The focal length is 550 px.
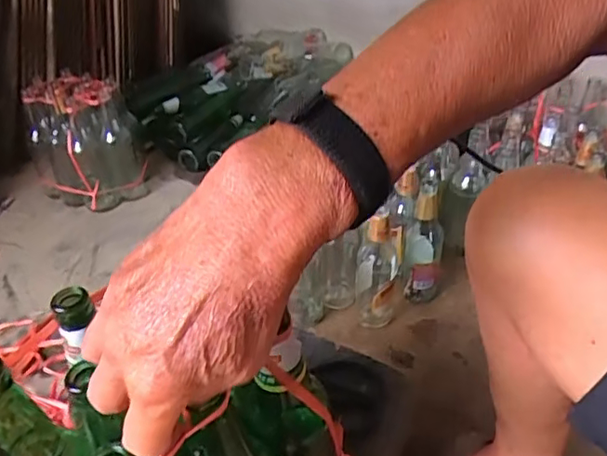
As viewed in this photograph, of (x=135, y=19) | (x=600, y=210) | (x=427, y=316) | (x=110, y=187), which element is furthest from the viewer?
(x=135, y=19)

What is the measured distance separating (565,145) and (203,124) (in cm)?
82.8

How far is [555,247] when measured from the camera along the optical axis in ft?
1.360

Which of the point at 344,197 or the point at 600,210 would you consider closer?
the point at 344,197

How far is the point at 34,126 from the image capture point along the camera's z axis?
1256mm

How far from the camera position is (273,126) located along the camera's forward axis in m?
0.262

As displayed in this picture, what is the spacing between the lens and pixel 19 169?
1499 millimetres

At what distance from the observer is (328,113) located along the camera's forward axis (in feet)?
0.825

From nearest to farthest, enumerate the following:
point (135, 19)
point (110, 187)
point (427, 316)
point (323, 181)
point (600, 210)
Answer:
point (323, 181) < point (600, 210) < point (427, 316) < point (110, 187) < point (135, 19)

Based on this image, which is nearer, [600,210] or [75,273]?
[600,210]

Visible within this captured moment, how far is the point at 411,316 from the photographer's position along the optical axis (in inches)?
40.78

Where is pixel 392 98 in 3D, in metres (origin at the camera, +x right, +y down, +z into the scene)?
(0.041, -0.060, 0.255)

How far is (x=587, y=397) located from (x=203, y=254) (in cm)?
34.3

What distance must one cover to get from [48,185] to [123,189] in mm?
172

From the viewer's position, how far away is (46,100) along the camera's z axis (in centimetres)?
118.2

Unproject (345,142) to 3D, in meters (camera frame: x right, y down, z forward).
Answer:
(0.019, -0.038, 0.249)

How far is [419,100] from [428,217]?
71.0cm

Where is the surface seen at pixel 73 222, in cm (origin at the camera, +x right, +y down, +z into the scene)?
(-52.7, -1.2, 126.6)

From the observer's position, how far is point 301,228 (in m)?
0.245

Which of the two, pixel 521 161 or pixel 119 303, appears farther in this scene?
pixel 521 161

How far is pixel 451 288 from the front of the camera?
3.398 ft

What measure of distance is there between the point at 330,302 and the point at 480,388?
0.311 metres

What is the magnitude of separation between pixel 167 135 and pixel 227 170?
4.002 ft
